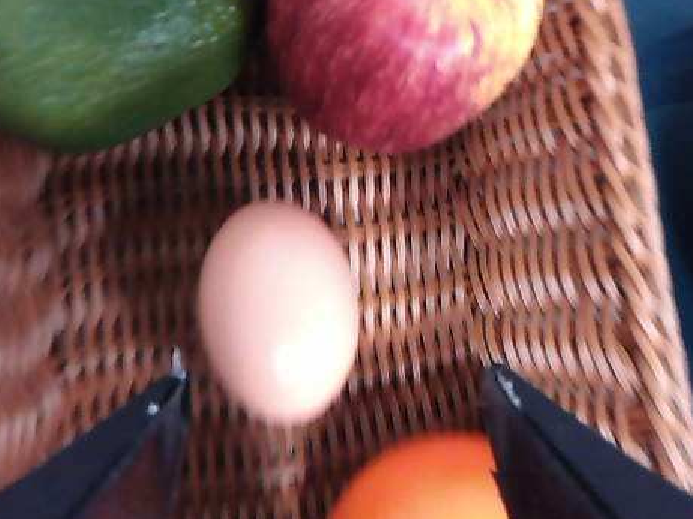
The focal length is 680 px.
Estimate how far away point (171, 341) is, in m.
0.207
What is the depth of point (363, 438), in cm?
21.5
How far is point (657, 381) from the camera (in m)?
0.180
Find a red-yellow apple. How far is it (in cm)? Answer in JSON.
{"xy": [405, 0], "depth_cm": 15.5}
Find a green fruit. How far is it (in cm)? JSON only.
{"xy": [102, 23], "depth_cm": 15.9}
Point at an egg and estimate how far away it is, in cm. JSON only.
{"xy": [276, 329], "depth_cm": 17.6}
